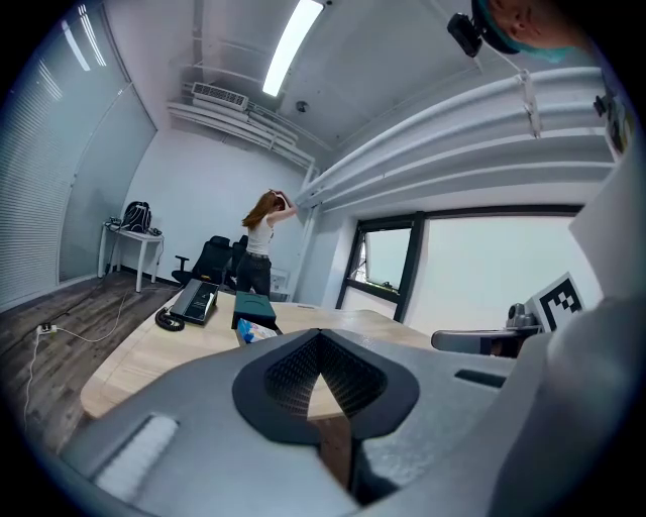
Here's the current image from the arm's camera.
The package at (x=258, y=332) lies at a distance from the point at (x=345, y=223) of about 1.9 m.
Of the package at (x=258, y=332) and the point at (x=384, y=268), the more remote from the camera is the point at (x=384, y=268).
Of the point at (x=283, y=265) and the point at (x=345, y=223), nearest the camera position is the point at (x=345, y=223).
The point at (x=321, y=327) sits 0.7 m from the camera.
The camera is separated from the point at (x=438, y=249) by 1.2 m.
Relative to the camera, the point at (x=205, y=260) sits at a depth of 1.9 m.
In this image, the depth of the point at (x=452, y=246) is roughly 1.1 m.
